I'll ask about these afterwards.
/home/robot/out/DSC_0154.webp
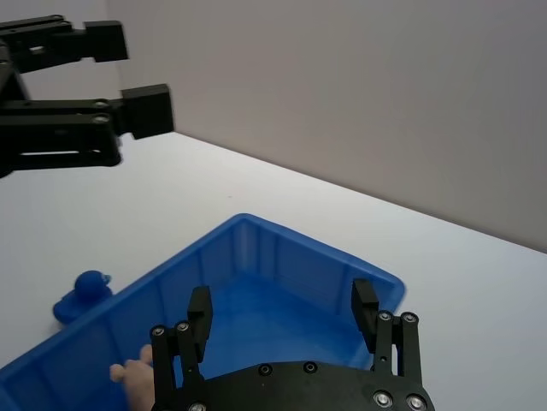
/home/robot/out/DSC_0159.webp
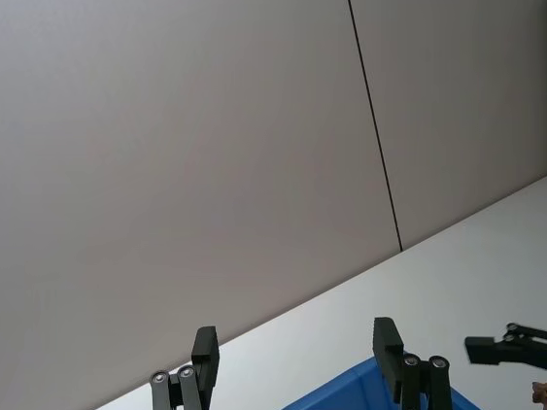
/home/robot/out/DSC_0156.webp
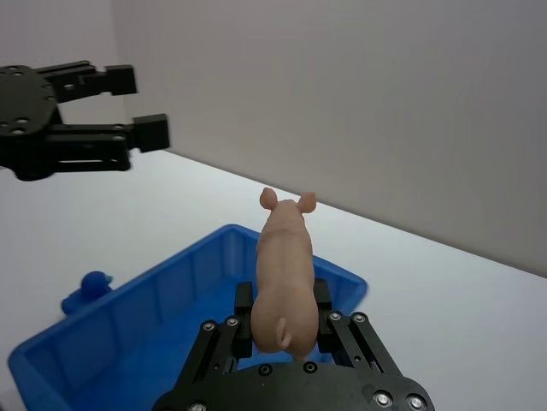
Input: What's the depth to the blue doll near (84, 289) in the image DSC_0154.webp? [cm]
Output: About 31 cm.
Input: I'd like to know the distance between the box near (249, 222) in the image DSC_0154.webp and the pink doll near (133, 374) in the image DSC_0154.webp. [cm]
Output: About 17 cm.
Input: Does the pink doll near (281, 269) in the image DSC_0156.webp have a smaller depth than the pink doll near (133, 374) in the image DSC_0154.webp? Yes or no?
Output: Yes.
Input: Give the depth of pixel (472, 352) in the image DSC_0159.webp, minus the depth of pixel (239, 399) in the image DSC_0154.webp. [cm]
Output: 15 cm.
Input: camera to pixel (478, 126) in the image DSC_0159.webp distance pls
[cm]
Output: About 72 cm.
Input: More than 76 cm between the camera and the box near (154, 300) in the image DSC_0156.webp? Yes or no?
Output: No.
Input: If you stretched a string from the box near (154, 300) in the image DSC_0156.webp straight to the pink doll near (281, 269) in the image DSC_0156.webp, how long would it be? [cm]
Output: About 22 cm.
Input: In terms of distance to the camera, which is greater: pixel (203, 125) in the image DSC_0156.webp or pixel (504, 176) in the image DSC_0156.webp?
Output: Pixel (203, 125) in the image DSC_0156.webp.
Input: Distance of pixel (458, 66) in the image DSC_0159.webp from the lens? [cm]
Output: About 67 cm.
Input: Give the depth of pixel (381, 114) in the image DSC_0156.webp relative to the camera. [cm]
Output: About 51 cm.
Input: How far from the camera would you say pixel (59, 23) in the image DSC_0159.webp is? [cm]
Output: About 44 cm.
